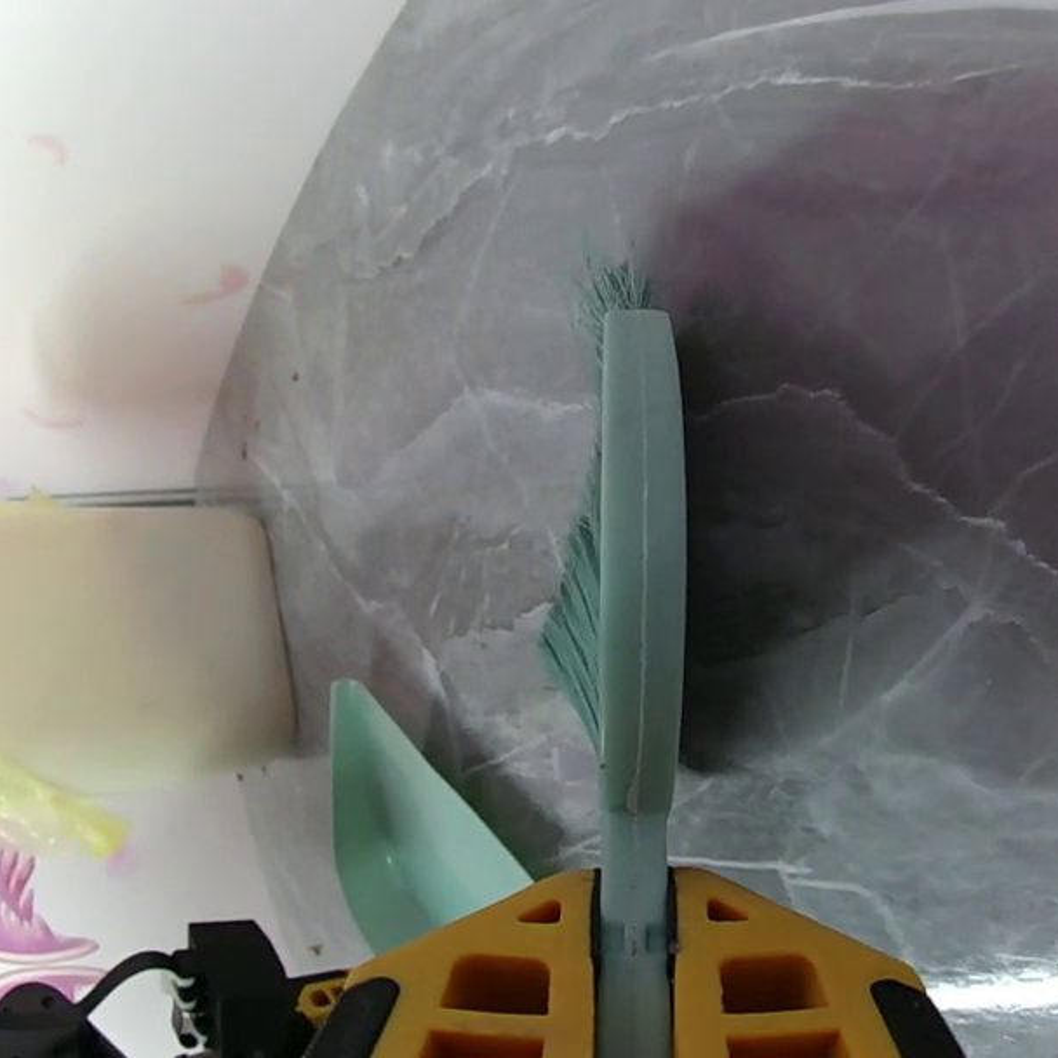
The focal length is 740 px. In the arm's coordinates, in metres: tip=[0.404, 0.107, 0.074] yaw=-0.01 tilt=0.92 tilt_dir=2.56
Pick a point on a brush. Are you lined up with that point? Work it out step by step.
Brush: at (639, 559)
Spot straight below the gripper: (884, 769)
Gap right in the picture ≈ 0.006 m, ignoring height (the point only appears left of the landing spot because of the viewpoint)
Gap up in the picture ≈ 0.046 m
Picture right, in the arm's axes = (cos(yaw), sin(yaw)) = (cos(-0.01), sin(-0.01)) = (1.000, -0.010)
Picture up, in the arm's axes = (-sin(yaw), cos(yaw)) = (0.010, 1.000)
Move = gap right × picture right + gap up × picture up = 0.006 × (1.000, -0.010) + 0.046 × (0.010, 1.000) = (0.006, 0.046) m
Target = tip + move = (0.404, 0.107) + (0.006, 0.046) = (0.410, 0.153) m
Length of the move = √(0.006² + 0.046²) = 0.046 m
Lined up (within 0.02 m)? 0.046 ≥ 0.02, so no
